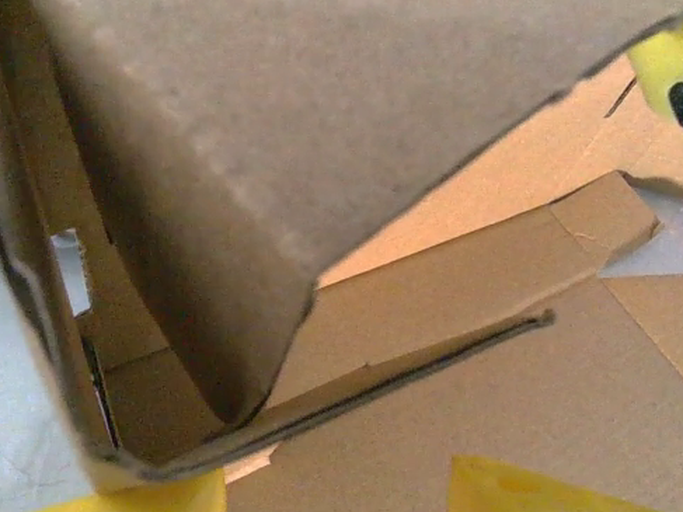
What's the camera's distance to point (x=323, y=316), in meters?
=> 0.202
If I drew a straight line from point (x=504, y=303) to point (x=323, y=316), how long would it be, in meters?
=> 0.080
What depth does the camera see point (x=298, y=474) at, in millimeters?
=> 166
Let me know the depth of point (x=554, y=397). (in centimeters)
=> 21.3
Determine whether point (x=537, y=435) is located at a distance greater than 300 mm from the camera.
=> No
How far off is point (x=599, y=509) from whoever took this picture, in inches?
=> 2.8
